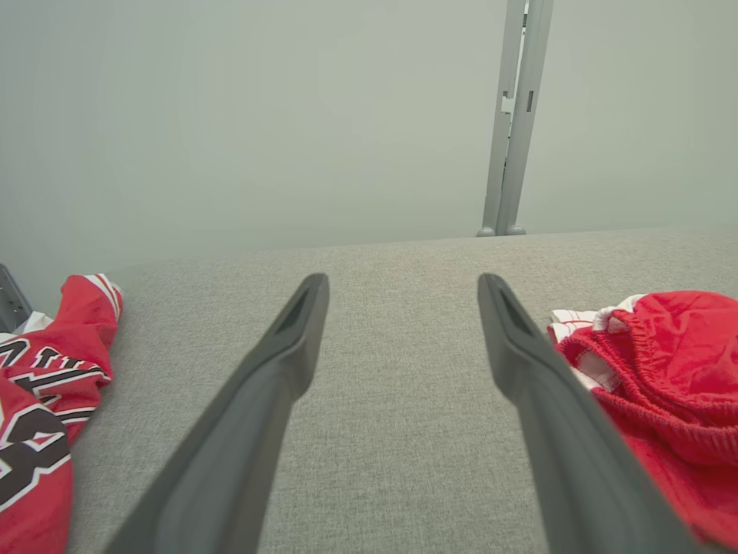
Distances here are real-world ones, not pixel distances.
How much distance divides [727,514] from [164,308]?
16.42 inches

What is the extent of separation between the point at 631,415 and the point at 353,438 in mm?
157

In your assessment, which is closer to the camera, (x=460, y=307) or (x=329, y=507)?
(x=329, y=507)

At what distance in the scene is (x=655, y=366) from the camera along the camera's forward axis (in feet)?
0.728

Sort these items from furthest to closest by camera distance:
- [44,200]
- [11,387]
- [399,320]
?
[44,200]
[399,320]
[11,387]

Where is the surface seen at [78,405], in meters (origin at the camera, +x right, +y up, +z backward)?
(-0.185, -0.082, -0.244)

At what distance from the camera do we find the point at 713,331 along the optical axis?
0.234 metres

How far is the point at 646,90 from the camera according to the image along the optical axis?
24.86 inches

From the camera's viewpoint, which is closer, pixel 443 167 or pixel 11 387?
pixel 11 387

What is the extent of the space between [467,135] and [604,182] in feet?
1.011

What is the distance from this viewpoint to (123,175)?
66.8 centimetres

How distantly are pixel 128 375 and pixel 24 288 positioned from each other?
719 millimetres

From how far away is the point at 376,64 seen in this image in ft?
1.961

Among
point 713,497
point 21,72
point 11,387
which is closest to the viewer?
point 713,497

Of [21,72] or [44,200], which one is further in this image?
[44,200]

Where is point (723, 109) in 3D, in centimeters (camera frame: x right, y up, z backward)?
(67.5, 31.8, -64.8)

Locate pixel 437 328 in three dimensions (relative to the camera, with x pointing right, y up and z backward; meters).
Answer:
(0.057, -0.042, -0.304)

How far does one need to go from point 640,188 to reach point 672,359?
0.664 metres

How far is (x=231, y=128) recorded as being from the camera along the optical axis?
0.638m

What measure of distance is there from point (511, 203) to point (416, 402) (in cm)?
60.6

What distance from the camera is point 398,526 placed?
0.189m

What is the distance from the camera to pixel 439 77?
0.613m

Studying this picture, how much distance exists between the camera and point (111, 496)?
0.690ft
